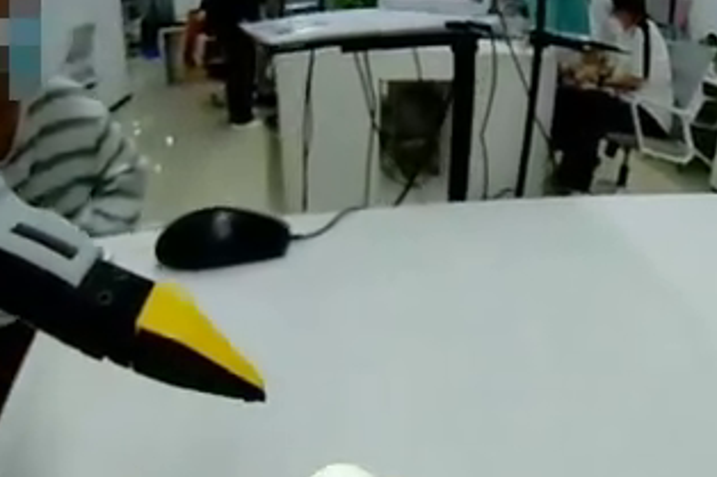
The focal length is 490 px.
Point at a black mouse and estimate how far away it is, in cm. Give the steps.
Pixel: (208, 236)
Edge pixels: (155, 245), (288, 228)
Size in the image = √((288 - 155)² + (245 - 228)²) = 134 px
Real size ≈ 10.9 cm
Depth = focal length · real size / size in the image = 490 · 10.9 / 134 = 39.9 cm
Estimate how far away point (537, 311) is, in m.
0.316
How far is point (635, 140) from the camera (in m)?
1.786
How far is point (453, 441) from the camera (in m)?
0.229
